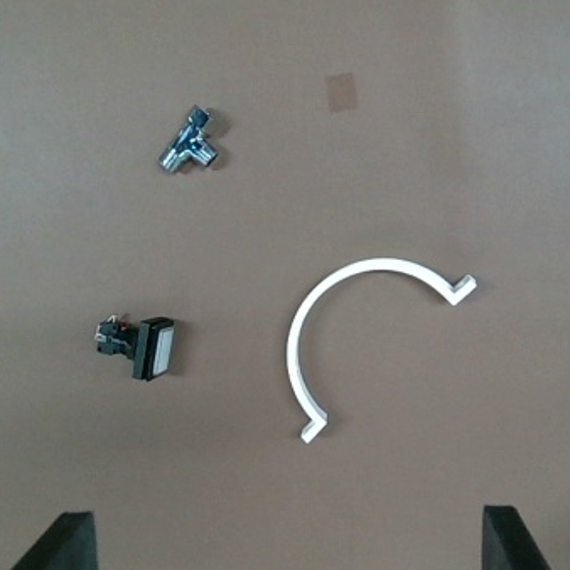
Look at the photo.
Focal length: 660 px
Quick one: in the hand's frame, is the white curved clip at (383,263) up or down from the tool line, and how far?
Up: 1.5 in.

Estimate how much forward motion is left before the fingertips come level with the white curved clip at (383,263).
15.5 in.

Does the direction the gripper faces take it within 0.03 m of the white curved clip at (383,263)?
No.

